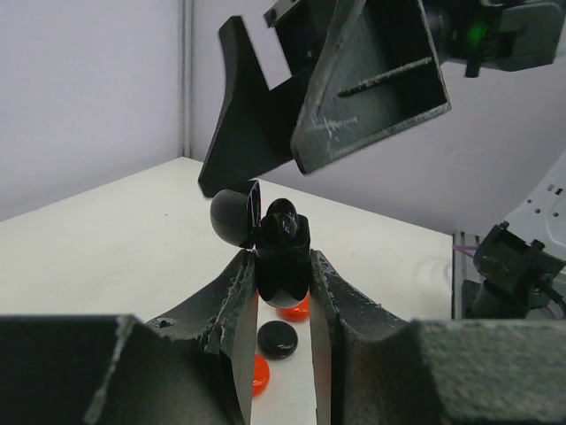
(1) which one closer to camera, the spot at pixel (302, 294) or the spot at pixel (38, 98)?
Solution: The closer one is the spot at pixel (302, 294).
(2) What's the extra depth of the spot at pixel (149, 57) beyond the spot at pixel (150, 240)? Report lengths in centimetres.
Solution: Just about 20.3 centimetres.
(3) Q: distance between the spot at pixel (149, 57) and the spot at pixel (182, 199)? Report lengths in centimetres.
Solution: I get 34.3 centimetres.
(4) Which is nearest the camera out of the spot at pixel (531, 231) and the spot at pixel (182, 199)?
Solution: The spot at pixel (531, 231) is closer.
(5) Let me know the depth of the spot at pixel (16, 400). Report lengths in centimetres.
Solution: 3.0 centimetres.
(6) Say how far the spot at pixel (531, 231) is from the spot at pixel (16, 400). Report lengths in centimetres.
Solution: It's about 49.2 centimetres.
